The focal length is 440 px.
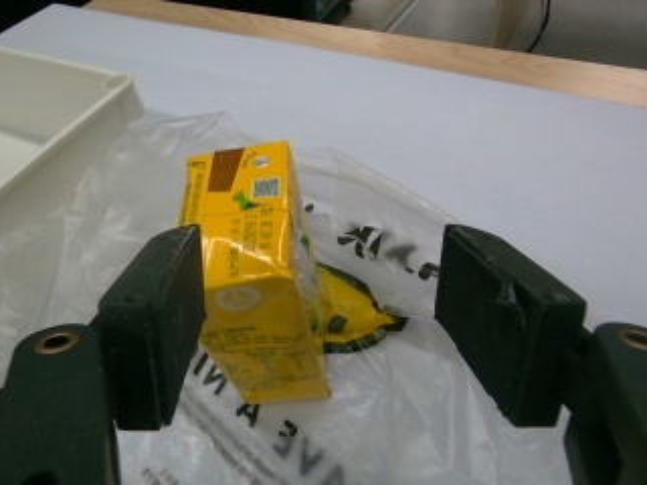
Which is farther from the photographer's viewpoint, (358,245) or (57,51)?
(57,51)

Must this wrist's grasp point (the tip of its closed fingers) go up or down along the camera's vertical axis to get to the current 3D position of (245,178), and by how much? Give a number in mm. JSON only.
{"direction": "up", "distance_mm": 29}

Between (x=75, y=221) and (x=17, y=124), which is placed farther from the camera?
(x=17, y=124)

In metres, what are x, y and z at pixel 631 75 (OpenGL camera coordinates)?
(0.248, 0.135, -0.368)

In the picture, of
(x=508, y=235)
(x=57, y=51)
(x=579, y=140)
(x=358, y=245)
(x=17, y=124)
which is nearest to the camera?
(x=358, y=245)

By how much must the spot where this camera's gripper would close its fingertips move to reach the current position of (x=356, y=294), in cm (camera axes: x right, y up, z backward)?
(1.6, -2.1, -12.6)

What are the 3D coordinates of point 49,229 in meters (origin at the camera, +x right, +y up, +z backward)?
(-0.150, 0.007, -0.231)

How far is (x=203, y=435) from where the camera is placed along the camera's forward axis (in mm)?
205

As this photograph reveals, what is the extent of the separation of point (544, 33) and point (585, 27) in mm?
110

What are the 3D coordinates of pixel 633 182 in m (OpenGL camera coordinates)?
(0.188, 0.036, -0.277)

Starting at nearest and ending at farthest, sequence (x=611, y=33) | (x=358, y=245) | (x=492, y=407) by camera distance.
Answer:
(x=492, y=407) < (x=358, y=245) < (x=611, y=33)

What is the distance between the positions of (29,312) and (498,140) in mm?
307

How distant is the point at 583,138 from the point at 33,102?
411 millimetres

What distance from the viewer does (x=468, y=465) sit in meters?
0.187

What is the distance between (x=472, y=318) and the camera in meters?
0.091

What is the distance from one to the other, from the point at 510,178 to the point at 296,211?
0.186m

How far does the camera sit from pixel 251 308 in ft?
0.457

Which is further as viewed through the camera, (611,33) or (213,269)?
(611,33)

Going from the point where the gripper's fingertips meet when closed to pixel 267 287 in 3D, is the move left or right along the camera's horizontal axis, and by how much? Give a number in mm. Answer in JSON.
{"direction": "left", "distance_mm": 19}

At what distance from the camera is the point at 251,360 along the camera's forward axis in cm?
17.0

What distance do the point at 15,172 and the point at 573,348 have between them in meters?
0.255

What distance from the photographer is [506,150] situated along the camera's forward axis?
0.305 metres

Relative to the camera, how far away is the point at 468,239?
9.4 centimetres

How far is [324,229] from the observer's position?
0.256m

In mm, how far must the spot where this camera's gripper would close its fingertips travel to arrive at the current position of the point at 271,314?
41

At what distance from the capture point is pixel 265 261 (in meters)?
0.132

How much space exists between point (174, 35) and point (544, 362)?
51.1cm
